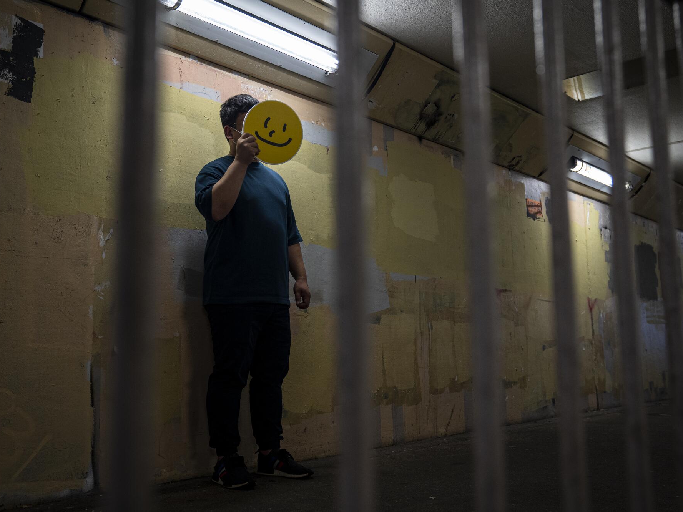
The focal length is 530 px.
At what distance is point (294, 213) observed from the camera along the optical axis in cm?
229

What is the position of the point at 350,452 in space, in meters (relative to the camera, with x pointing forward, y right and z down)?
(0.47, 0.01, 0.18)

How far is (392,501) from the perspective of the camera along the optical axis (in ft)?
5.25

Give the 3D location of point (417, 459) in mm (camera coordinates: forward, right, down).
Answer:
(2234, 323, 865)

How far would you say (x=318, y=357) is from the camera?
2314 millimetres

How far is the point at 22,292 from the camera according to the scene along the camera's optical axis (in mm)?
1564

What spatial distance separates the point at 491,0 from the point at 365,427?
2246 mm

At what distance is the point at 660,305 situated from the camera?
16.5ft

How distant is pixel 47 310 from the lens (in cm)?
160

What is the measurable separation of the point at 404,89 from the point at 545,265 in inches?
69.8

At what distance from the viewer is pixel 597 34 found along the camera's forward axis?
80 cm

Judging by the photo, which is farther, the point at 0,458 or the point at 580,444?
the point at 0,458

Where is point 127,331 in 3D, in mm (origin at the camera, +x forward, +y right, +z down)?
(389, -159, 56)

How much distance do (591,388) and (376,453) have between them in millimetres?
2426

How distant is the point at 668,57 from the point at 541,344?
186 centimetres

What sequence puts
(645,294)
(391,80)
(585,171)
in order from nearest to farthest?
(391,80), (585,171), (645,294)

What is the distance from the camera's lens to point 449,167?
3169mm

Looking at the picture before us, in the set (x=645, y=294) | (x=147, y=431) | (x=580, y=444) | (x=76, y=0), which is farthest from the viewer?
(x=645, y=294)

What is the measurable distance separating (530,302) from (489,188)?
3164 millimetres

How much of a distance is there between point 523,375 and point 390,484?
187 cm

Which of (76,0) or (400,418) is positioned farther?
(400,418)

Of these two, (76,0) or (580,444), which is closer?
(580,444)

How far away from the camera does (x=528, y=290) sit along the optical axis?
354 cm
